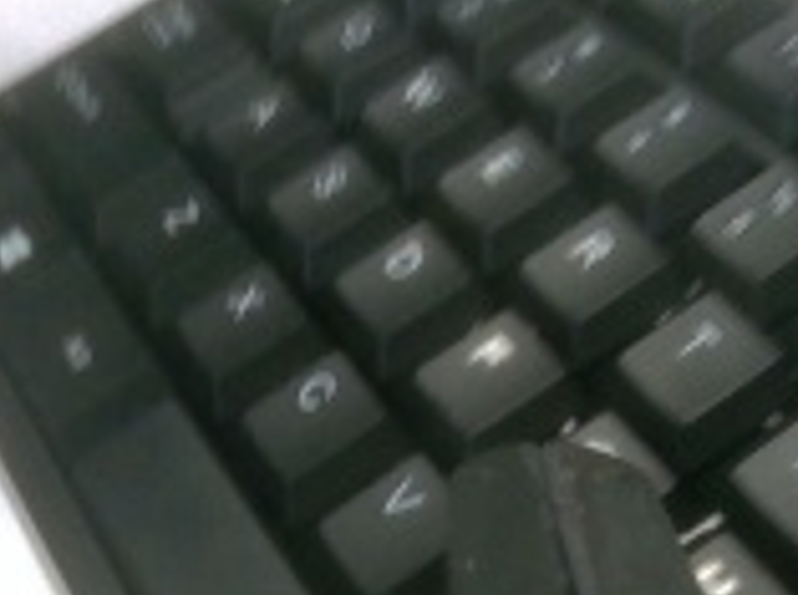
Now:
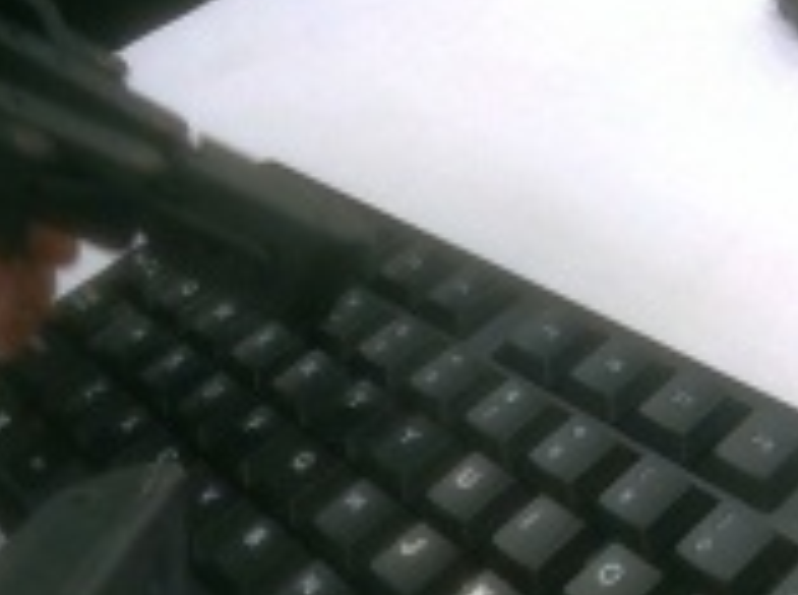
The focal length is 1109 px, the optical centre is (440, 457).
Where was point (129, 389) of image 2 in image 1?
[244, 219]
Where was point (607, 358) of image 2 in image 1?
out of view
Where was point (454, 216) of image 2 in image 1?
out of view
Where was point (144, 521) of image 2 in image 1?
on the gripper
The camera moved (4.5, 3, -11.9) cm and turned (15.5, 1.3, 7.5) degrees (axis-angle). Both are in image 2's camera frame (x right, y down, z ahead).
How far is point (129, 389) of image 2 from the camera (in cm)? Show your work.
Same point in image 1: (244, 219)
Lens distortion: small
Without the rotation = (244, 219) rotated by (-15.5, -1.3, -7.5) degrees = (212, 550)
Parallax in y = 550 - 389 = 161 px
Pixels from centre = 550 - 457 = 93 px
Depth = (focal length × move down - pixels from centre × move ahead) / parallax = (1109 × 3 - 93 × (-11.9)) / 161 = (3327 - (-1106.7)) / 161 = 4433.7 / 161 = 27.5 cm
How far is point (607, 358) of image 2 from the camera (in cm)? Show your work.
Same point in image 1: out of view, so can't triangulate
Estimated depth ≈ 23.2 cm
